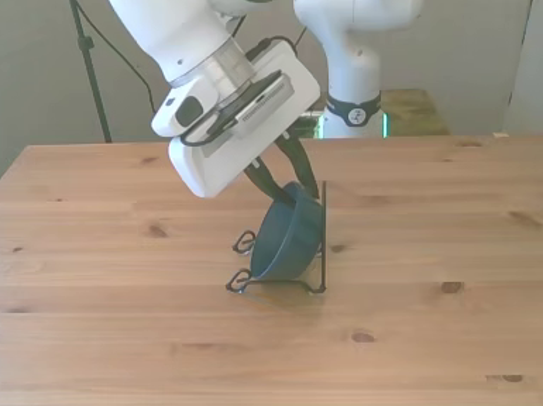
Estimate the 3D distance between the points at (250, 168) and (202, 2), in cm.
19.0
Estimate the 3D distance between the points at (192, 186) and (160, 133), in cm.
6.8
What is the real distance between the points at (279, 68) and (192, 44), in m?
0.118
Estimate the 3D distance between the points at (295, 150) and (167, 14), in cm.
21.9
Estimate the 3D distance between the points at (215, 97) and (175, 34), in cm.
7.6
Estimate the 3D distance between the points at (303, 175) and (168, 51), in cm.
22.0
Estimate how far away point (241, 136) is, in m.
0.626
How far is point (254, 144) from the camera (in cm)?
63.4
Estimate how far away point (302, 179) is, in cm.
68.7
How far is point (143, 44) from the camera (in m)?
0.578
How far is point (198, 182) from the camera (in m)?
0.602
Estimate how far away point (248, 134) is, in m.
0.630
